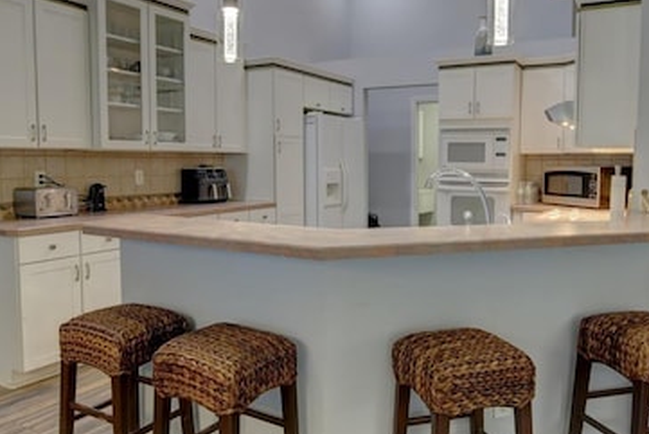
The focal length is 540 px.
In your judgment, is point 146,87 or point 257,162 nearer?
point 146,87

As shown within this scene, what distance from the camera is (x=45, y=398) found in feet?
9.74

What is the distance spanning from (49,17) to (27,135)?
0.75 metres

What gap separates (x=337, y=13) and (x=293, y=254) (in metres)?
5.78

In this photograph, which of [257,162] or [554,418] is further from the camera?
[257,162]

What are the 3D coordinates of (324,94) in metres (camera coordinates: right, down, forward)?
(0.00, -1.30, 5.67)

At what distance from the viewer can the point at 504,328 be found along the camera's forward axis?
201 centimetres

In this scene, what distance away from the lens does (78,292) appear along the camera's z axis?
330cm

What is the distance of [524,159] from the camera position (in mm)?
5071

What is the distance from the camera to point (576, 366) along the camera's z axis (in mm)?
2074

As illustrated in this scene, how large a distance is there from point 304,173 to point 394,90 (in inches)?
89.5

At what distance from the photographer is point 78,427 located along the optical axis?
264 cm

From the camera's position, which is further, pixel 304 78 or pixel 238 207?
pixel 304 78

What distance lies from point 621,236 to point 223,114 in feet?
11.7

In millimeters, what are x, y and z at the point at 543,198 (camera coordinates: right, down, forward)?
(1990, -168, 4822)

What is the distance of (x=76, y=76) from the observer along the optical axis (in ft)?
11.6

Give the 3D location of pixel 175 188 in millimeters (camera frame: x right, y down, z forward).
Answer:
(-1279, -254, 4678)

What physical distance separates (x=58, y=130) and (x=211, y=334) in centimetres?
228

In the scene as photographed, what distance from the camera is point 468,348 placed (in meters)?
1.68

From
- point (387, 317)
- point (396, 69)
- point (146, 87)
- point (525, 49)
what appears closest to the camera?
point (387, 317)

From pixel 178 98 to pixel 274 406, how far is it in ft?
9.69

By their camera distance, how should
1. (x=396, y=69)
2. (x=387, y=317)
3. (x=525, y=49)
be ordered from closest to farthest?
(x=387, y=317), (x=525, y=49), (x=396, y=69)

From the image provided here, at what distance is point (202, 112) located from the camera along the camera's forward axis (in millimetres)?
4481
